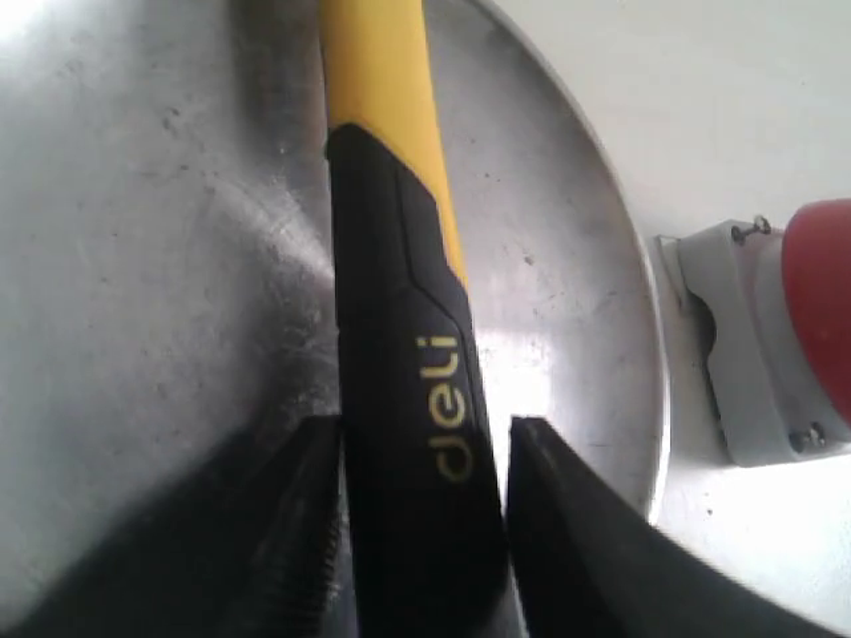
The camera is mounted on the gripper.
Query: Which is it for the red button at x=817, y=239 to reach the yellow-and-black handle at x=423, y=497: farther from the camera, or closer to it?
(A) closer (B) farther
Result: A
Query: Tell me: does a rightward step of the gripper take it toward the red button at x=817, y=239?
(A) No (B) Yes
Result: B
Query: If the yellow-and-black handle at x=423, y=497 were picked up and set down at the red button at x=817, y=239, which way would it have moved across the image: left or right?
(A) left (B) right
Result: B
